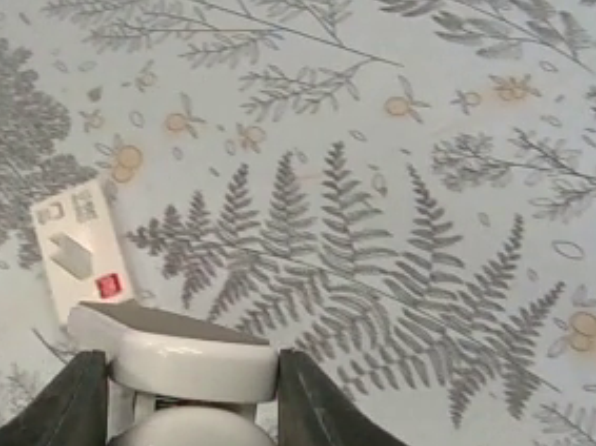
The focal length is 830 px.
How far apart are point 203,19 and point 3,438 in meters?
0.286

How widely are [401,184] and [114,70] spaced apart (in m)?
0.134

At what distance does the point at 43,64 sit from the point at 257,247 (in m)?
0.136

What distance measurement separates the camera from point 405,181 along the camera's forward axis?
31.3 cm

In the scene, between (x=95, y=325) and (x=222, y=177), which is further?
(x=222, y=177)

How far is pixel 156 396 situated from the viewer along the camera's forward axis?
13.4 cm

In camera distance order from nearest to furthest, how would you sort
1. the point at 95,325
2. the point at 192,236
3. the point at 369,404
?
the point at 95,325, the point at 369,404, the point at 192,236

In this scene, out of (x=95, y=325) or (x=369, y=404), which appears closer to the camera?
(x=95, y=325)

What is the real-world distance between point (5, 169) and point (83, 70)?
5.5 centimetres

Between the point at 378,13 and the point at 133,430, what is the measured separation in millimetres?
257

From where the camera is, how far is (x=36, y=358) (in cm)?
30.4

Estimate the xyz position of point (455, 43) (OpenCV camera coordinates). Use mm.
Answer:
(60, -70, 335)

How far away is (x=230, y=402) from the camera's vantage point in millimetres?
135

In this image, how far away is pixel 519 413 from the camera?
10.78 inches

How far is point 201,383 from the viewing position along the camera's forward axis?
133 mm

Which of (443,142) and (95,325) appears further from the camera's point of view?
(443,142)

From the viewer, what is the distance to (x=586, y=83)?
1.048ft

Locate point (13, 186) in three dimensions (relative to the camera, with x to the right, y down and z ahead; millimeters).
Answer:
(-119, -16, 337)

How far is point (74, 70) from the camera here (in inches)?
14.06

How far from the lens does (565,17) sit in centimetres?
33.2

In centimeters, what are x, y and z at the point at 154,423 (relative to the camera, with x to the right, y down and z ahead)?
(-2.2, 3.1, 12.3)

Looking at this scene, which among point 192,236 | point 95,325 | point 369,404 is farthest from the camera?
point 192,236

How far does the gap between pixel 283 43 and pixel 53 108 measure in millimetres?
102
